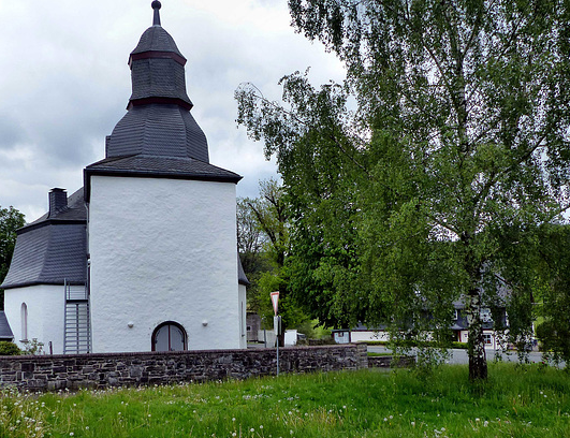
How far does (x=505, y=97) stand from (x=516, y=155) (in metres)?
1.32

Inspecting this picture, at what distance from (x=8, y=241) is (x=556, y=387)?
117 ft

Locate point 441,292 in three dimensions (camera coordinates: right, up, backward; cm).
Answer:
(294, -137, -951)

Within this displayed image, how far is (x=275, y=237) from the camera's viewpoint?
3274cm

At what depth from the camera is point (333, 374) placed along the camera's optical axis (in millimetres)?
13452

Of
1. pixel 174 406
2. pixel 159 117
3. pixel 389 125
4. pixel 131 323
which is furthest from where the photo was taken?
pixel 159 117

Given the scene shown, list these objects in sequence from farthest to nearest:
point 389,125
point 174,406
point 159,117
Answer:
point 159,117
point 389,125
point 174,406

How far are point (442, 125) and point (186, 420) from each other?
717 cm

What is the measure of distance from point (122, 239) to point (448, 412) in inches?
527

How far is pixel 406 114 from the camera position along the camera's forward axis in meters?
10.7

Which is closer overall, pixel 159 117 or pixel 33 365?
pixel 33 365

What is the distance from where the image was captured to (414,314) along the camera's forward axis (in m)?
9.91

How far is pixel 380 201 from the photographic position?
32.7 feet

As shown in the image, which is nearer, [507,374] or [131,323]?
[507,374]

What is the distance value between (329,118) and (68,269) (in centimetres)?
1651

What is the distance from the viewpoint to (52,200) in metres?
26.9

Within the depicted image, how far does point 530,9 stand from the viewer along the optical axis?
9789 mm

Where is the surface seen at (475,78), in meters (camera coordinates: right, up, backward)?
(3.80, 2.81, -10.03)

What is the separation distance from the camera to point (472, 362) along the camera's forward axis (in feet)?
35.1

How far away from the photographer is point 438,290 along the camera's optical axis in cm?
953

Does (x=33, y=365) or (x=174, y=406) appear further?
(x=33, y=365)

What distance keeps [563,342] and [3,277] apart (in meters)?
34.9

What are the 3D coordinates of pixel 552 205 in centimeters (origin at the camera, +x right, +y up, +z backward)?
(455, 23, -861)
